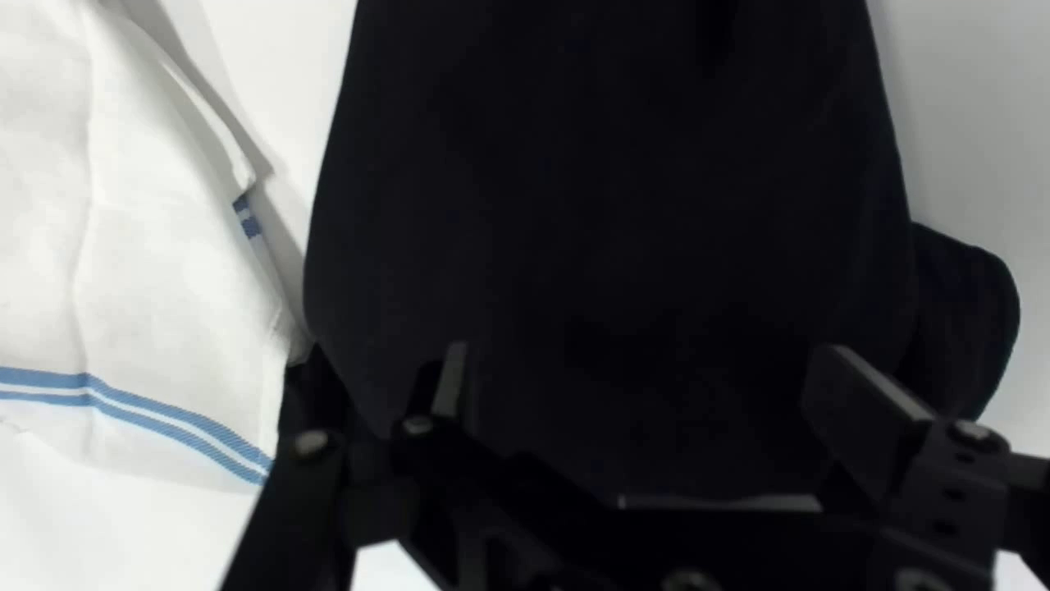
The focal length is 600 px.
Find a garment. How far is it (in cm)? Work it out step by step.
Pixel: (610, 208)
Opposite edges: (308, 248), (915, 248)
Size in pixels = 915 − 308 = 607 px
Physical size ≈ 20.3 cm
Depth = focal length × physical size / size in pixels = 600 × 20.3 / 607 = 20.1 cm
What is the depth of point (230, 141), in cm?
30.3
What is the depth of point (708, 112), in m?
0.187
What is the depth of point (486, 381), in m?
0.206
